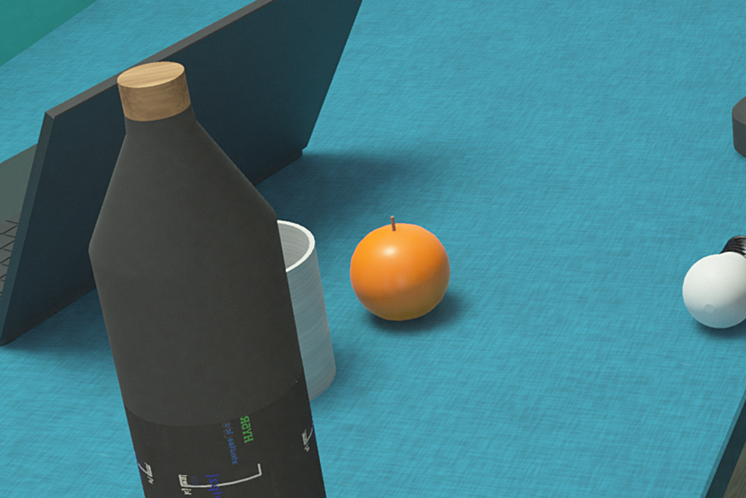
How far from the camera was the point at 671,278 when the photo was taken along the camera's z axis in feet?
4.02

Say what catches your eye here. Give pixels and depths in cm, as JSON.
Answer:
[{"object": "bottle", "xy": [199, 310], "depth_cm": 80.9}, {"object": "bulb", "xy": [719, 286], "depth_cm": 113.0}]

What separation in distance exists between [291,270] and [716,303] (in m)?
0.27

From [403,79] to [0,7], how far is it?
445 mm

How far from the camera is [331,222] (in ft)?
4.53

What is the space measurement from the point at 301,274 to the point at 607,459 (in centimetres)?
22.0

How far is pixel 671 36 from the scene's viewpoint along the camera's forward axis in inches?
64.30

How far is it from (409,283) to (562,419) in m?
0.16

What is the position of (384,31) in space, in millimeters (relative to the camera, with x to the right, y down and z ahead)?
(11, -209, 1750)

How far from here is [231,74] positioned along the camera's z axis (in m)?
1.29

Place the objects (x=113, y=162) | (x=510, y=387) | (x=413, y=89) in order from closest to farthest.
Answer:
(x=510, y=387)
(x=113, y=162)
(x=413, y=89)

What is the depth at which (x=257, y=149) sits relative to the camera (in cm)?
141.7

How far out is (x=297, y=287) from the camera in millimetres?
1116

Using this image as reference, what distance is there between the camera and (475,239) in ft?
4.33

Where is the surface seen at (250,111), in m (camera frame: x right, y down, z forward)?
(-0.091, -0.103, 1.358)

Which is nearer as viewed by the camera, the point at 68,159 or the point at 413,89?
the point at 68,159

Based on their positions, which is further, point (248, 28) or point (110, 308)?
point (248, 28)

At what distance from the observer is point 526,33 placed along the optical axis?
5.551 ft
